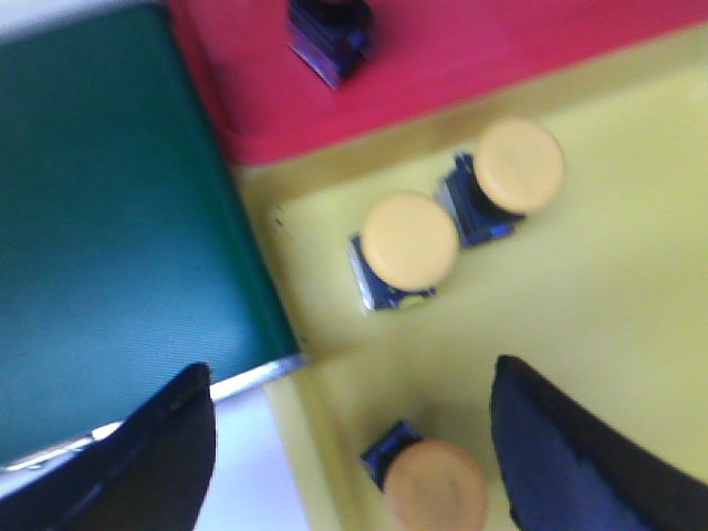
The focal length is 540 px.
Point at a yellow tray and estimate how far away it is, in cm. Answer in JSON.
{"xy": [593, 293], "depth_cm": 29.3}
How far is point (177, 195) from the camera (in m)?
0.21
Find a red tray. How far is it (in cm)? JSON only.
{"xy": [444, 52], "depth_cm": 31.4}
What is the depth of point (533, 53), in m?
0.29
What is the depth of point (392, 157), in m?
0.29
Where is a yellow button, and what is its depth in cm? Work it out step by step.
Location: (409, 232)
Endpoints: (375, 206), (444, 276)
Size in the image = √((444 - 375)² + (276 - 206)²) = 98 px
Actual size ≈ 3.8 cm
Depth = focal length × actual size / size in the image = 540 × 3.8 / 98 = 20.9 cm
